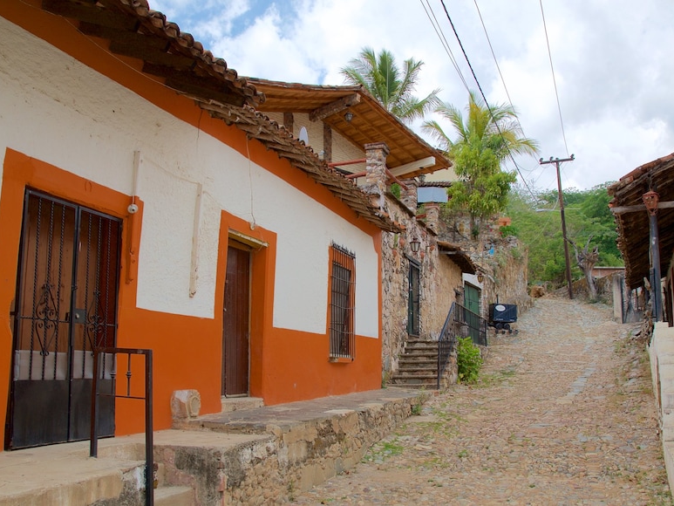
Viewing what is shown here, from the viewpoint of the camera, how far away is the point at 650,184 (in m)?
8.24

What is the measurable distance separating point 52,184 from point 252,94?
1.73m

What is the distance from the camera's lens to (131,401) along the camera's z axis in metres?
5.36

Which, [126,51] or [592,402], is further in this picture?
[592,402]

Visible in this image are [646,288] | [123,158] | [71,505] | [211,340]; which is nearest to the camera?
[71,505]

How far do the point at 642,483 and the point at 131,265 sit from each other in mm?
5018

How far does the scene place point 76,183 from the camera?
4.81 meters

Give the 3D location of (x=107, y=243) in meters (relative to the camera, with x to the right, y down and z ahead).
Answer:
(-1.86, -0.07, 5.26)

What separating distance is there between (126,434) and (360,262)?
616cm

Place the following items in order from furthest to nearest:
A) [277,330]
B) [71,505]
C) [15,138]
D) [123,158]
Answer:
[277,330] > [123,158] > [15,138] > [71,505]

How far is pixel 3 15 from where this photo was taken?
13.8 feet

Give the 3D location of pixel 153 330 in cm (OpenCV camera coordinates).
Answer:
(-158, 66, 557)

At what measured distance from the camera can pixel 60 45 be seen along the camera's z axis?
4661mm

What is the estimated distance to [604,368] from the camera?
536 inches

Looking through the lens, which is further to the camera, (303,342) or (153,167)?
(303,342)

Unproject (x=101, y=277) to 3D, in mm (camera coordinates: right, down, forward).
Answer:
(-1893, 200, 5210)

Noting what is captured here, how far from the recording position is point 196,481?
4669 millimetres

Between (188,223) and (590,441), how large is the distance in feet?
17.8

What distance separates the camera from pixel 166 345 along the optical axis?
5.71 metres

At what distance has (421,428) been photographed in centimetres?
919

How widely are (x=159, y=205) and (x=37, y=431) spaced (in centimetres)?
212

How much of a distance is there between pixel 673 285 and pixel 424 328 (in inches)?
234

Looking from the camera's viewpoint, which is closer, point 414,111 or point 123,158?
point 123,158
